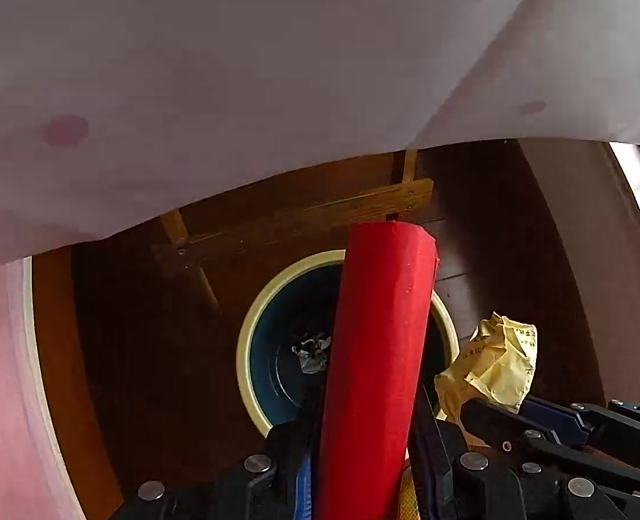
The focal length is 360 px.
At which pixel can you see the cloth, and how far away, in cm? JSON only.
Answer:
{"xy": [233, 56], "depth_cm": 7.0}

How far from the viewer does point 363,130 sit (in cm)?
11.8

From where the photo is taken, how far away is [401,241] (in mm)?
91

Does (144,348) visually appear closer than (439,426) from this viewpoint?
No

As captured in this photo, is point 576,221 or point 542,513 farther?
point 576,221

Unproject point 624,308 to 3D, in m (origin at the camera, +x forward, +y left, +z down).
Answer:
(0.469, -0.544, 0.069)

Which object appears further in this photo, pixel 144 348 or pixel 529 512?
pixel 144 348

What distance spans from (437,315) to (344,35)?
350mm

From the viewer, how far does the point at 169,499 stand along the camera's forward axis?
0.062 metres

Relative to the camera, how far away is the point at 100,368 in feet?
1.859

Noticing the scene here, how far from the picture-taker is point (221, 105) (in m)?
0.085

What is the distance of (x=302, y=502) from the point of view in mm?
68

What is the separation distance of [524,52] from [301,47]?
0.069 meters

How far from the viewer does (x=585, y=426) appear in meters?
0.106

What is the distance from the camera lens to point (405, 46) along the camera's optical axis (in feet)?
0.261

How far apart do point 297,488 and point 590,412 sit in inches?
5.23

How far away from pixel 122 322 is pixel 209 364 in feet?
0.636

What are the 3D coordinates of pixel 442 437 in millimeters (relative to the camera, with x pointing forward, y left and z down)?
(84, -33, 48)
